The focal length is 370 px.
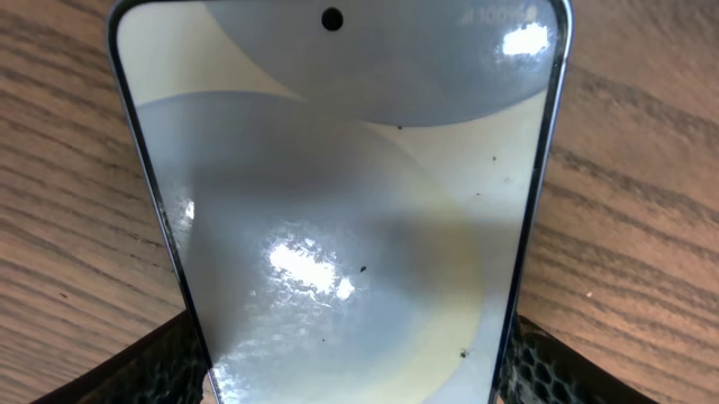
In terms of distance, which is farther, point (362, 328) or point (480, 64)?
point (362, 328)

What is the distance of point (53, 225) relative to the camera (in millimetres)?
84

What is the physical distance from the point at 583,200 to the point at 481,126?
0.039 meters

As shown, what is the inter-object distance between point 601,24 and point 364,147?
5.0cm

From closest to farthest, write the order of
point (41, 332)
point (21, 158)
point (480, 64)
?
point (480, 64)
point (21, 158)
point (41, 332)

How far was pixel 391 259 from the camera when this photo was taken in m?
0.072

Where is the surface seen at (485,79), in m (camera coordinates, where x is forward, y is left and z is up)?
(0.057, -0.020, 0.019)

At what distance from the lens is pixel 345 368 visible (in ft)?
0.285

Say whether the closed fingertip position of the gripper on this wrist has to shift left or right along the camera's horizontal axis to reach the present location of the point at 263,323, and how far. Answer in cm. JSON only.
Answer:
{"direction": "left", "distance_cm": 2.1}

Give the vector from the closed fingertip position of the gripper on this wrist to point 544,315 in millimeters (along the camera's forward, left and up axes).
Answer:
(2, -50, 3)

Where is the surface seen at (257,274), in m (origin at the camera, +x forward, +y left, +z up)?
(0.075, 0.021, -0.015)

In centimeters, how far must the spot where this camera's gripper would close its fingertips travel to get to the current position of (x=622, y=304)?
7.1

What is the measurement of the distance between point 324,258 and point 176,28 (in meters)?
0.046

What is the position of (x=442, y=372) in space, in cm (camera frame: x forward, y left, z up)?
(8.7, -1.9, -4.0)

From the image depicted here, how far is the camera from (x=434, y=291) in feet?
0.248

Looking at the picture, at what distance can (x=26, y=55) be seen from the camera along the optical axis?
0.224 feet

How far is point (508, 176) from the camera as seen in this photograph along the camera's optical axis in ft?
0.210

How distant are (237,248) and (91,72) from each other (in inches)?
1.73

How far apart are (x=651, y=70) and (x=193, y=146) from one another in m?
0.087

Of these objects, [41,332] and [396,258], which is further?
[41,332]

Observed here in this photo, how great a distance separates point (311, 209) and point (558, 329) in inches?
3.07

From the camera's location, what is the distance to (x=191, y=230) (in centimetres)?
7.0

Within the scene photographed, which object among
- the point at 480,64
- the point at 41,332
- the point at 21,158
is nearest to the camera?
the point at 480,64

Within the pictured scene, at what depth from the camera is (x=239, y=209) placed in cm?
6.8

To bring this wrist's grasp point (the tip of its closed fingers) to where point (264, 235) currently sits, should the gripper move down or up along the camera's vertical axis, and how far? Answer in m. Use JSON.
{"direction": "up", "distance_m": 0.027}

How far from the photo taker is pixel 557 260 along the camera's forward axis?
0.292 ft

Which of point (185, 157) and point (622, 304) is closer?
point (185, 157)
